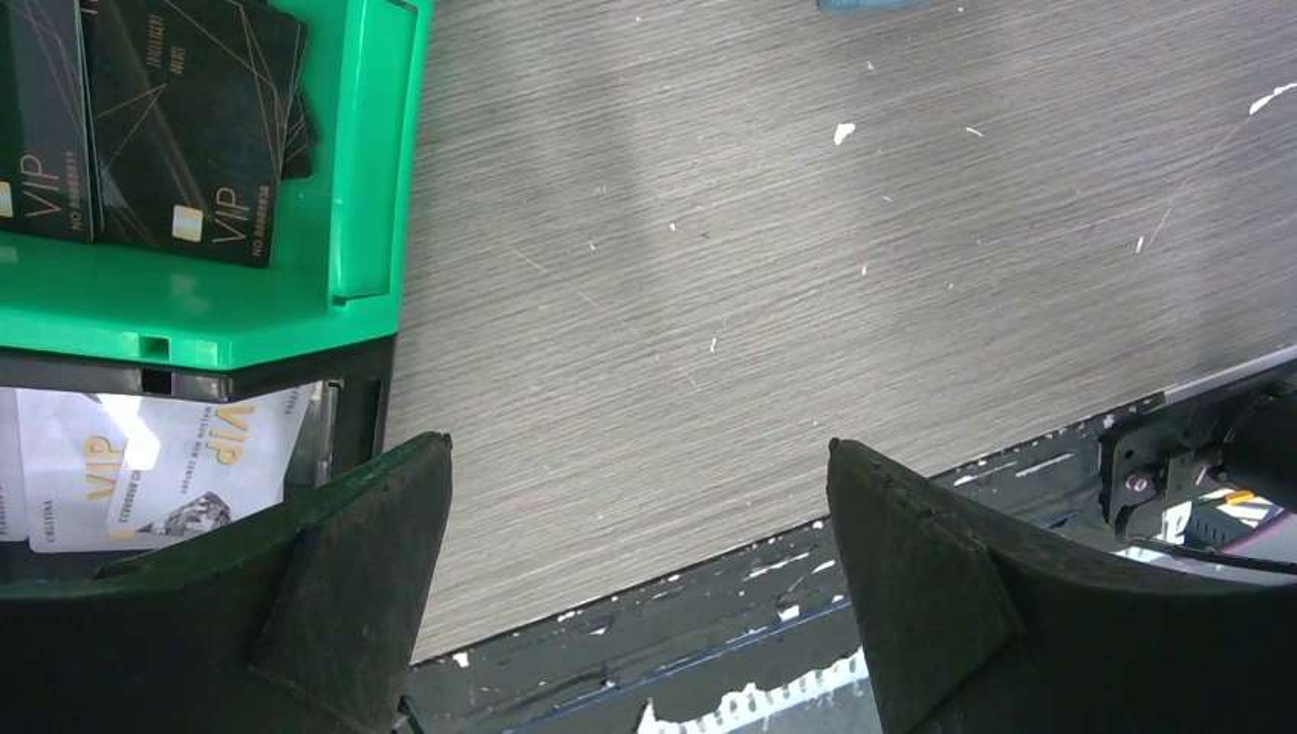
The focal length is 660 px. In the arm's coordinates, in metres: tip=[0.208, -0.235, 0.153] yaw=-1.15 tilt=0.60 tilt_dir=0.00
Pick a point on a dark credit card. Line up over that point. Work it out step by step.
Dark credit card: pixel (196, 57)
Going straight down, the gripper lands at: (552, 309)
Offset right in the picture ≈ -0.111 m
Offset up in the picture ≈ 0.092 m
Picture right, in the arm's axes = (cos(yaw), sin(yaw)) = (cos(-1.15), sin(-1.15)) = (0.408, -0.913)
Picture up, in the arm's axes = (-sin(yaw), cos(yaw)) = (0.913, 0.408)
Move = offset right × picture right + offset up × picture up = -0.111 × (0.408, -0.913) + 0.092 × (0.913, 0.408) = (0.039, 0.139) m
Target = tip + move = (0.208, -0.235) + (0.039, 0.139) = (0.247, -0.096) m
Length of the move = √(0.039² + 0.139²) = 0.144 m
Lined up before moving (within 0.02 m)? 0.144 ≥ 0.02, so no
